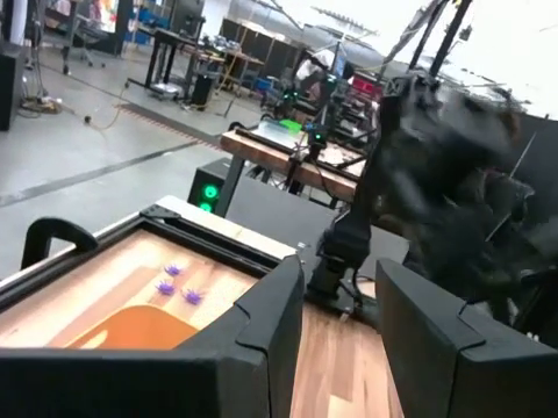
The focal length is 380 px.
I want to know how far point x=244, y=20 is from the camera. Approx. 207.7 inches
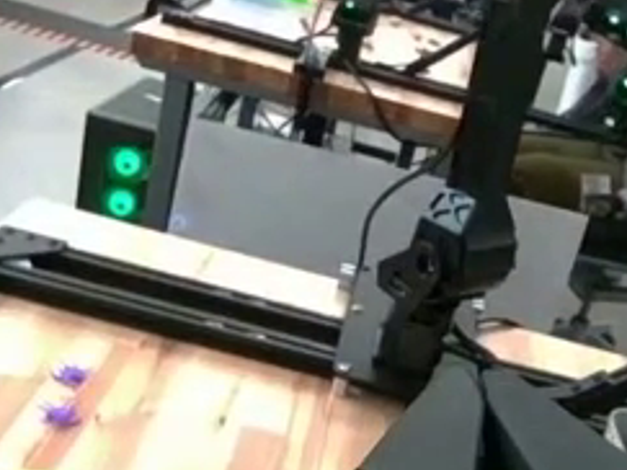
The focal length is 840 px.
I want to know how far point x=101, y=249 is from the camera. Approx. 32.1 inches
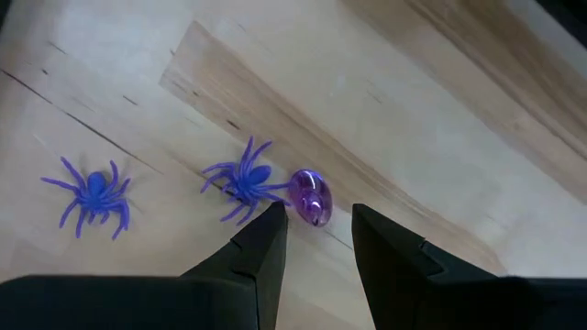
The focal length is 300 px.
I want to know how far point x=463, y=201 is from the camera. Approx. 4.4 inches
